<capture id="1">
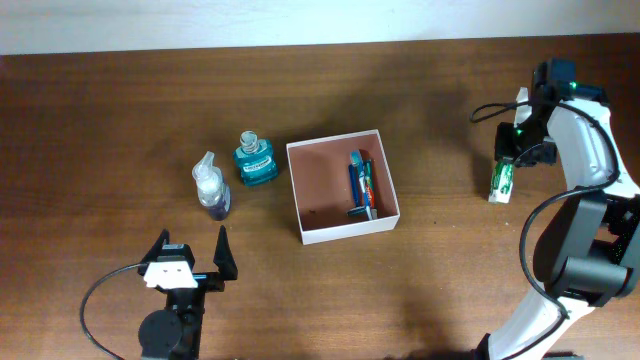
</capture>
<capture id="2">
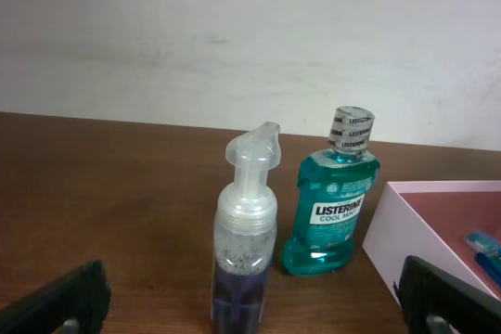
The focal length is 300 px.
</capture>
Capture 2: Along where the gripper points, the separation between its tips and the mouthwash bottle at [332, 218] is 15.4 cm.
